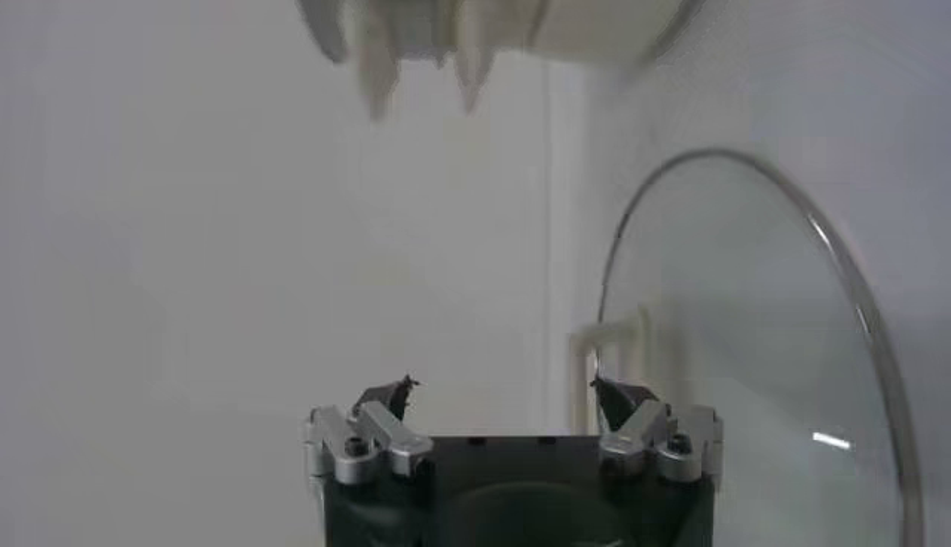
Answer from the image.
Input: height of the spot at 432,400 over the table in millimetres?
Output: 152
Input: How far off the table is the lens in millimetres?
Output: 151
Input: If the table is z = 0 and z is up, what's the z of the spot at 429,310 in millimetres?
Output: 156
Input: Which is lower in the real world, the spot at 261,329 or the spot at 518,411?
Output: spot at 518,411
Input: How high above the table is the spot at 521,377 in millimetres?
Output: 34
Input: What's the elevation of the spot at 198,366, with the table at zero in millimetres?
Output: 438
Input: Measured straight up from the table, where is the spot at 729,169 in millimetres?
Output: 0
